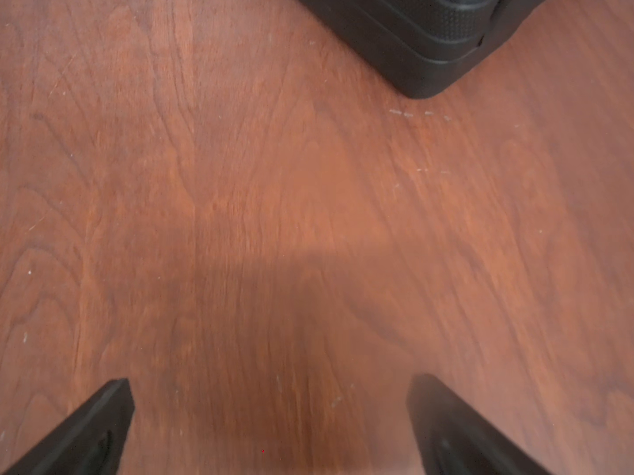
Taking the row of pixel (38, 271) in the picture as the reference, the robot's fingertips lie below it.
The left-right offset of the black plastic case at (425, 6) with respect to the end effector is 6.4 cm to the right.
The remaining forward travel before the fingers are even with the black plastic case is 8.9 cm.
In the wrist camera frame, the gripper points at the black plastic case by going up.
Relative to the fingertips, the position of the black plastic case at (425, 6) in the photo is higher.
